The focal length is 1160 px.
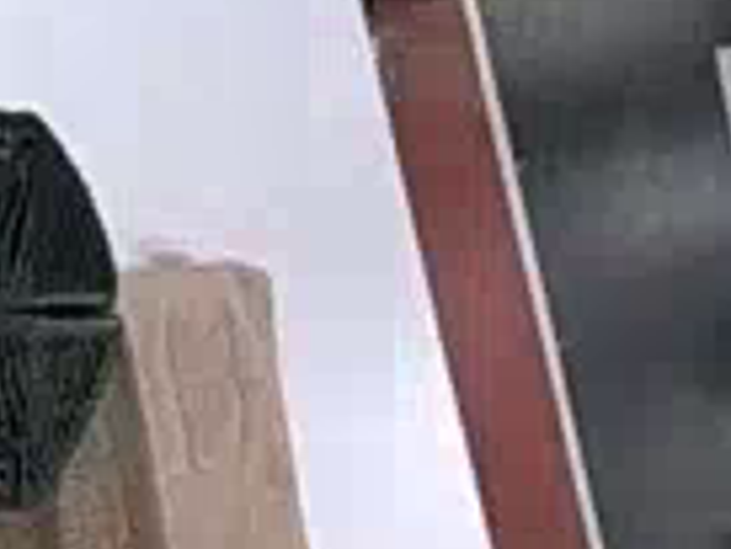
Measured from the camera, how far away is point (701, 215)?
529.9 cm

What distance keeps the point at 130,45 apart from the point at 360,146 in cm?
15.4

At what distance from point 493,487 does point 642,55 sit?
8.946 feet

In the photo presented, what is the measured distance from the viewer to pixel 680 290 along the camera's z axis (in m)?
4.687

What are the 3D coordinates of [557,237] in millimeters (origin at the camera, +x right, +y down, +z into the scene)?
(583, -111, 3428)

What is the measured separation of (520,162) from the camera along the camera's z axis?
3271 millimetres

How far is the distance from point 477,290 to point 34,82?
246.5cm

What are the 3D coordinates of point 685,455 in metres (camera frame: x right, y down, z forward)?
(1.246, 0.704, 4.352)

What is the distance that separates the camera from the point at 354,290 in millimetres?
519

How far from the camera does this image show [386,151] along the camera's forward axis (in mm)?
567

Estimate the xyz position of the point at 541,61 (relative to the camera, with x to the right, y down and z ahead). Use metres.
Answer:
(0.558, -0.665, 3.591)

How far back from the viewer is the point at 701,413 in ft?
15.222

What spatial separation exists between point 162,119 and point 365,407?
0.524 feet

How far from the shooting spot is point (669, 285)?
15.016 feet

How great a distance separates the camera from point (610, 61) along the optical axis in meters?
4.335

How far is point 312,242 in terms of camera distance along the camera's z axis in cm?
49.7
